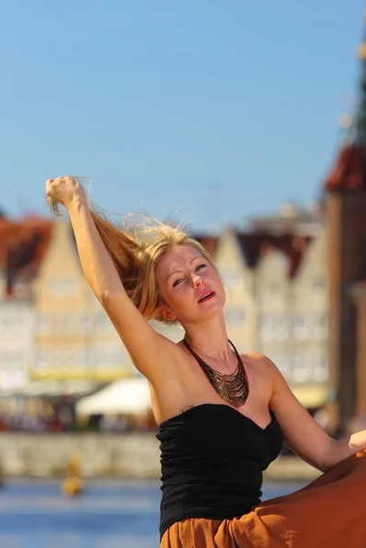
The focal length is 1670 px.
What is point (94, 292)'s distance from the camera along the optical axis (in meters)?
4.46

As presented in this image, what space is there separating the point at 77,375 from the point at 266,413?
231 feet

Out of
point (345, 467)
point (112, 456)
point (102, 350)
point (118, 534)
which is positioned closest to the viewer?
point (345, 467)

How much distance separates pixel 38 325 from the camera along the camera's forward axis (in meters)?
75.9

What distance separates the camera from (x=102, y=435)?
62497 millimetres

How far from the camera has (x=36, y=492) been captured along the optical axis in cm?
6065

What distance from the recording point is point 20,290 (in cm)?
7625

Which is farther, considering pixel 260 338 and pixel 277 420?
pixel 260 338

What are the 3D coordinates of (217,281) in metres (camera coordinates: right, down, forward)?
(0.10, 0.02, 4.72)

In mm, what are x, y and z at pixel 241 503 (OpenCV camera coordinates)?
(155, 607, 4414)

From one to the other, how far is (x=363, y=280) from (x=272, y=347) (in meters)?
5.96

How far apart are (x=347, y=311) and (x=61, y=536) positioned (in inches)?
1111

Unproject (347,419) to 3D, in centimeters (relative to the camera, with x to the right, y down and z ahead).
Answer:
(654, 579, 6612)

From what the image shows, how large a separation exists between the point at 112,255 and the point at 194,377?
433 millimetres

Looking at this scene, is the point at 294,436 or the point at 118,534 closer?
the point at 294,436

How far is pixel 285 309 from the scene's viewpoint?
72.4 meters

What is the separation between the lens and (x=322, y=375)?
69996 mm

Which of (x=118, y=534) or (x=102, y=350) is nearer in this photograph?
(x=118, y=534)

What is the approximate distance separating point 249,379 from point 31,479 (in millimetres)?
60854

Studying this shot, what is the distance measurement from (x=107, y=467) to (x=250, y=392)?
5882cm

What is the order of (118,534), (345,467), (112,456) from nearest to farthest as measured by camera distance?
1. (345,467)
2. (118,534)
3. (112,456)

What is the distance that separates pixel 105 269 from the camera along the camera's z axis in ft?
14.6

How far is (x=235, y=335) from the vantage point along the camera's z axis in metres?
73.8
